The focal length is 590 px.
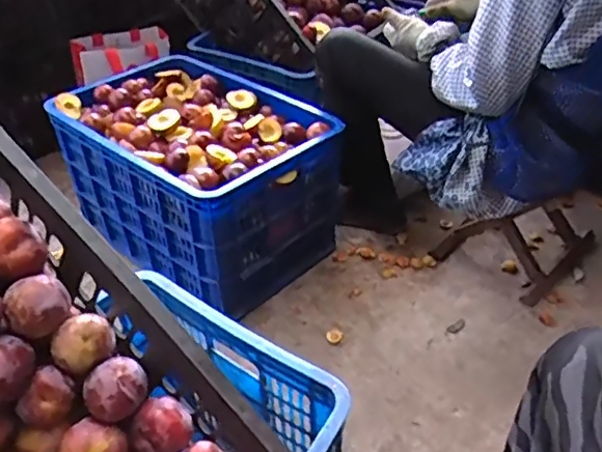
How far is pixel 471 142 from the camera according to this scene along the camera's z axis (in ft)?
3.446

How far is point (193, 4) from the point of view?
61.54 inches

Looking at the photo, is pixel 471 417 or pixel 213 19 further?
pixel 213 19

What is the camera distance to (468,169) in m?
1.067

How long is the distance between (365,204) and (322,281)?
0.223 m

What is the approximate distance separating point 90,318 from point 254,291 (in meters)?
0.594

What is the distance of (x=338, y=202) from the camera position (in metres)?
1.359

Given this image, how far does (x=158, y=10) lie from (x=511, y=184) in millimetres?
1090

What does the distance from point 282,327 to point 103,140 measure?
1.635 ft

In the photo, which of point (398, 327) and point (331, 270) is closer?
point (398, 327)

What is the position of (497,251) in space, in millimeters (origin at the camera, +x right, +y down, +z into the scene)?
(449, 58, 1349)

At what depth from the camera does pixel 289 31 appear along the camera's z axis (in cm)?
138.9

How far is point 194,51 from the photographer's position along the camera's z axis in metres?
1.498

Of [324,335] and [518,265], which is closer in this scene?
[324,335]

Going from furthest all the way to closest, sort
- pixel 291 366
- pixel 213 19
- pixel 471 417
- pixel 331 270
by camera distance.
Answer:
pixel 213 19 → pixel 331 270 → pixel 471 417 → pixel 291 366

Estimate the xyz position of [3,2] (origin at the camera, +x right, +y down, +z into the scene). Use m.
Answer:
(-0.735, -0.553, 1.462)

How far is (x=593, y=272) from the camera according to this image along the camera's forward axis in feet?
4.334

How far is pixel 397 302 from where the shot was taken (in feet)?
4.032

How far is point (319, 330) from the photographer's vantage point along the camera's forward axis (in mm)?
1161

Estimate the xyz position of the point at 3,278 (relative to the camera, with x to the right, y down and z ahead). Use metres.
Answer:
(-0.274, 0.048, 0.545)

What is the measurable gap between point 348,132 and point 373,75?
0.160 m

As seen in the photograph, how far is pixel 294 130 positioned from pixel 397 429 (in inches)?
23.31

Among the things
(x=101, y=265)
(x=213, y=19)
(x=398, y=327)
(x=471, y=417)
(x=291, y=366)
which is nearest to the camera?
(x=101, y=265)
